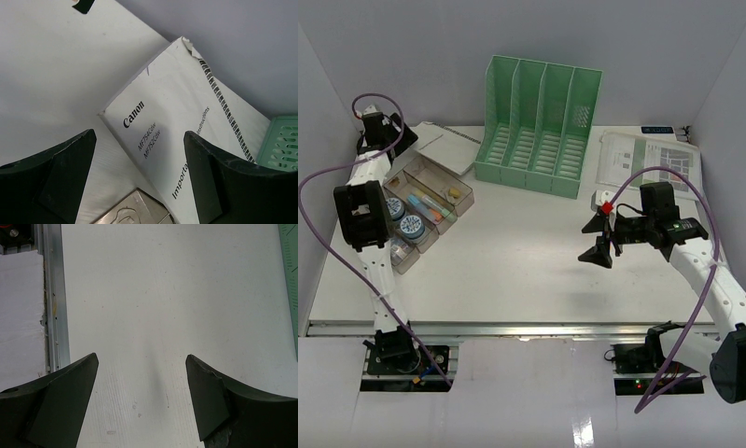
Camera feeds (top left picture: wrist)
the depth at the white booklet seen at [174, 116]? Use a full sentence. Measured from the camera, the white booklet seen at [174, 116] is 183 mm away.
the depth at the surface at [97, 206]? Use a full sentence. Measured from the camera, the surface at [97, 206] is 191 mm away.
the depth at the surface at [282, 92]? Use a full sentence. Measured from the camera, the surface at [282, 92] is 280 mm away.
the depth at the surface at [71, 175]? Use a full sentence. Measured from the camera, the surface at [71, 175] is 106 mm away.
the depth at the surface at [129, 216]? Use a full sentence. Measured from the camera, the surface at [129, 216] is 207 mm away.
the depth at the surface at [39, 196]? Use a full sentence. Measured from the camera, the surface at [39, 196] is 75 mm away.
